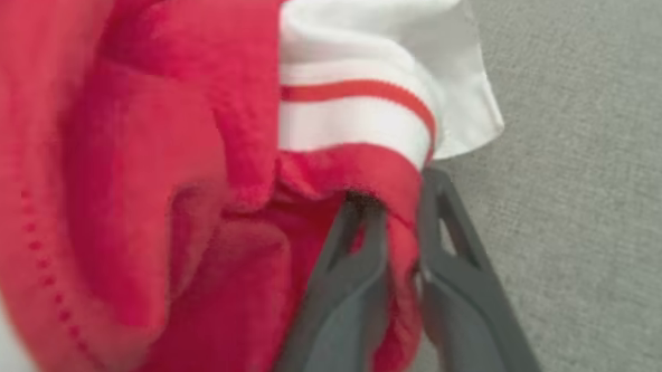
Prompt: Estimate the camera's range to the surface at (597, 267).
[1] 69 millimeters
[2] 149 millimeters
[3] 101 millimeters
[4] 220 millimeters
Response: [2]

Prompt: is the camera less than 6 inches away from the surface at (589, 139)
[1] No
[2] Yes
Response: [1]

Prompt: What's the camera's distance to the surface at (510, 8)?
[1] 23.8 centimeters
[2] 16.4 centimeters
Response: [1]

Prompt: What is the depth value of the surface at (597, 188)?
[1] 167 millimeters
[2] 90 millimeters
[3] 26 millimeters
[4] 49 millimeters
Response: [1]

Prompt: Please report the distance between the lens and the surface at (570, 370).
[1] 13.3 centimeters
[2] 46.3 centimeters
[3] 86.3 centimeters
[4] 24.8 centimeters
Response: [1]

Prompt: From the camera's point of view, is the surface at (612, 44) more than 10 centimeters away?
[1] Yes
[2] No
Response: [1]

